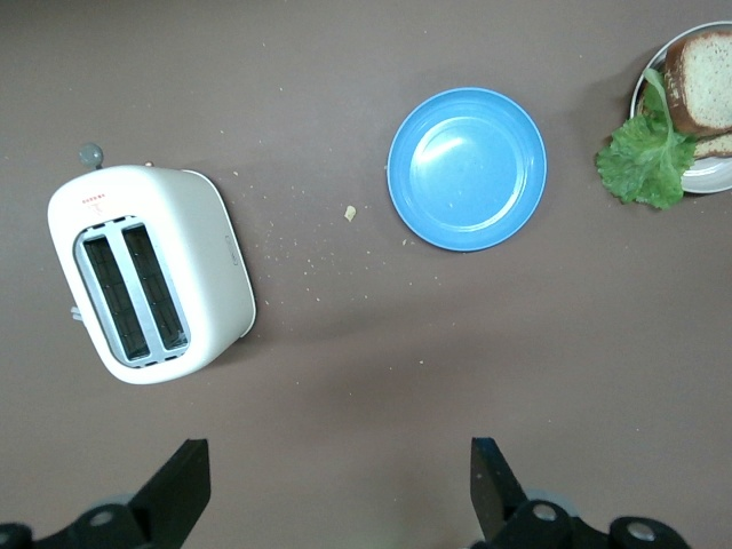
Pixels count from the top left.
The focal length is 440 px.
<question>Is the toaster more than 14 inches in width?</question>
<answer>No</answer>
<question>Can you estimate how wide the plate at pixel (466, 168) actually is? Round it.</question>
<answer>8 inches wide.</answer>
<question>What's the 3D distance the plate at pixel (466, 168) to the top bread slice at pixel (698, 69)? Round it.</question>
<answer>Approximately 11 inches.</answer>
